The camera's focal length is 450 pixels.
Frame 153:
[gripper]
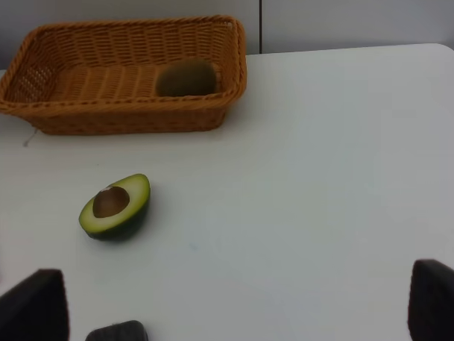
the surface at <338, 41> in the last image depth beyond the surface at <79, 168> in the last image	0.16 m
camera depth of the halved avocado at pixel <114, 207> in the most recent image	0.44 m
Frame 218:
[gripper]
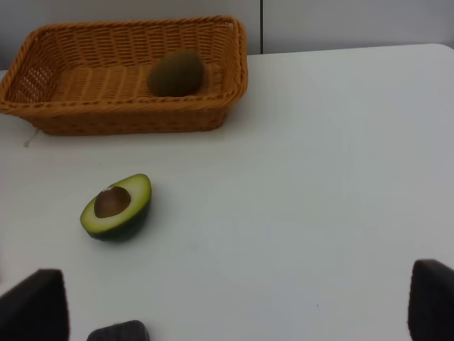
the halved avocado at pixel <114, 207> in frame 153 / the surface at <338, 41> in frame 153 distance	0.44 m
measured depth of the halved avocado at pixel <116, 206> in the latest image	0.44 m
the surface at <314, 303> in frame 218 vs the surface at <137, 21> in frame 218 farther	the surface at <137, 21> in frame 218
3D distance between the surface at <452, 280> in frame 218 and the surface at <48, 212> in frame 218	0.45 m
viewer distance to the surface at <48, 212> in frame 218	0.49 m
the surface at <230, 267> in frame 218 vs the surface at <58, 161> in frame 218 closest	the surface at <230, 267> in frame 218
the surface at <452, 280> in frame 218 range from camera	0.10 m
